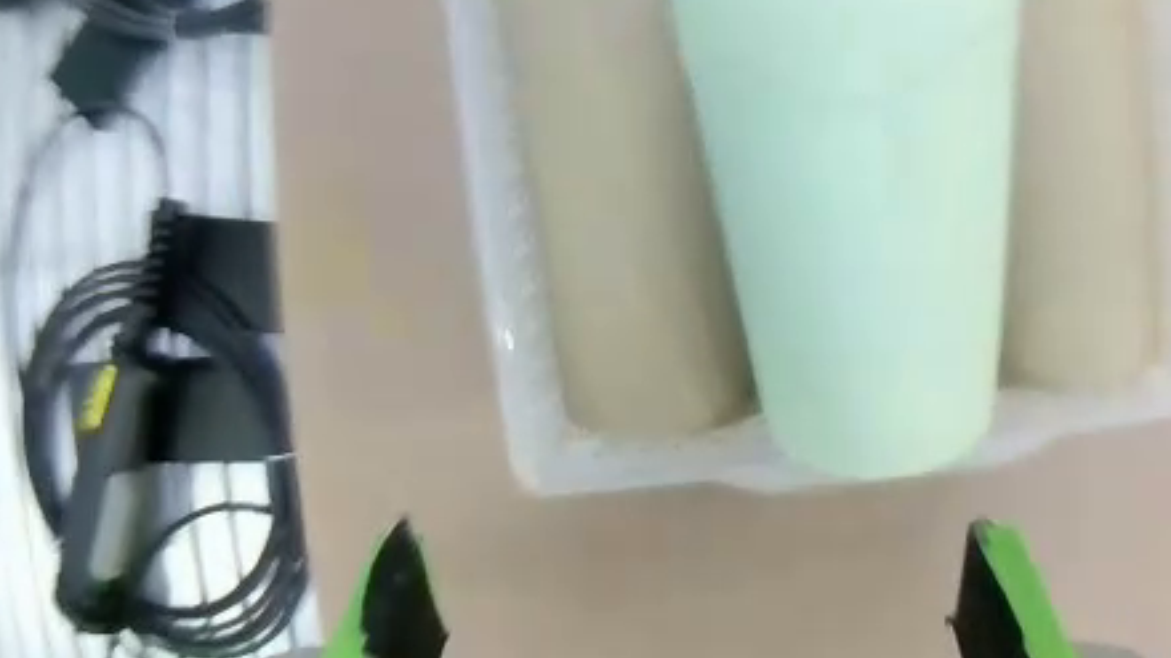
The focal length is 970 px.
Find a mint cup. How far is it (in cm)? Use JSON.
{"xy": [850, 142], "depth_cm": 19.0}
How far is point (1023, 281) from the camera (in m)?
0.256
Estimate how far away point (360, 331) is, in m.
0.343
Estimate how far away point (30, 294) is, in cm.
50.8
